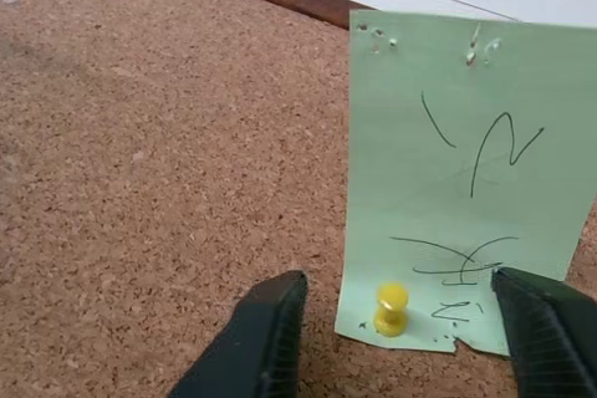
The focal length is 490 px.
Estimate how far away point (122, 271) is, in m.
0.12
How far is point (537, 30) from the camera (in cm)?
8.7
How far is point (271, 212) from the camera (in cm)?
13.2
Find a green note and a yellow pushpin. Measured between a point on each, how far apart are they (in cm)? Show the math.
Green note: at (486, 123), depth ≈ 9.8 cm
Yellow pushpin: at (392, 296), depth ≈ 10.4 cm
Offset across the image ≈ 4.0 cm
Depth offset = 10.4 - 9.8 = 0.6 cm
Straight-line distance = √(offset across the image² + depth offset²) = √(4.0² + 0.6²) = 4.0 cm
